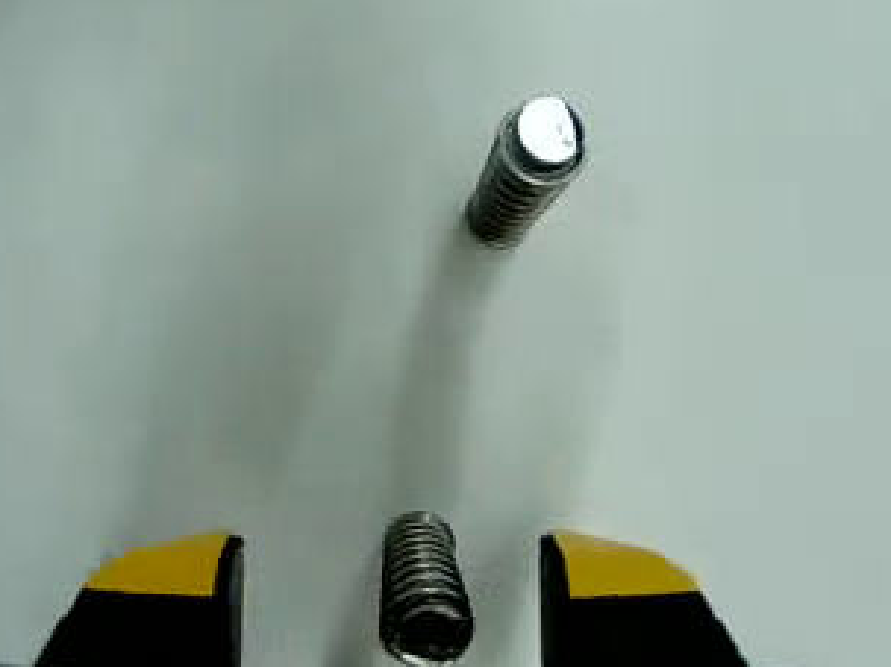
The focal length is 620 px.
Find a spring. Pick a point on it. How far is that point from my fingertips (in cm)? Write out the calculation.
Where the fingertips would meet: pixel (412, 528), depth ≈ 12.5 cm
Spring: pixel (536, 154), depth ≈ 10.0 cm
Ahead = object depth − fingertip depth = 10.0 − 12.5 = -2.5 cm
Right of the fingertips ≈ 2.0 cm
Down from the fingertips ≈ -7.7 cm
Total distance = √(ahead² + right² + down²) = √((-2.5)² + 2.0² + (-7.7)²) = 8.3 cm
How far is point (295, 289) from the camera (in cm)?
15.6
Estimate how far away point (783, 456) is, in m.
0.146
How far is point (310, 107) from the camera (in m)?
0.166
